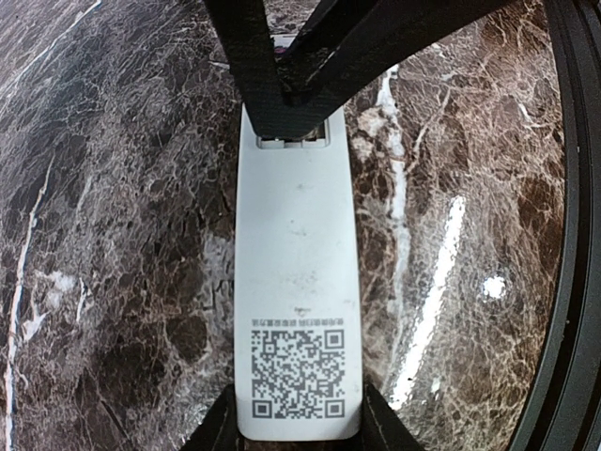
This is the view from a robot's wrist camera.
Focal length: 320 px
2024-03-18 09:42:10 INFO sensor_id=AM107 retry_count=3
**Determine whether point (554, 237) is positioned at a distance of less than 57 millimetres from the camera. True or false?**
False

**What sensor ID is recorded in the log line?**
AM107

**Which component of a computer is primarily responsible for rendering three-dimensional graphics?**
The graphics processing unit (GPU).

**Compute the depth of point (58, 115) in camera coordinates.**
I'd estimate 144 millimetres.

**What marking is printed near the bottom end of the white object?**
A QR code.

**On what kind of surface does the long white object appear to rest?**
A dark, marble-patterned surface.

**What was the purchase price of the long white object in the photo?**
The photo cannot tell.

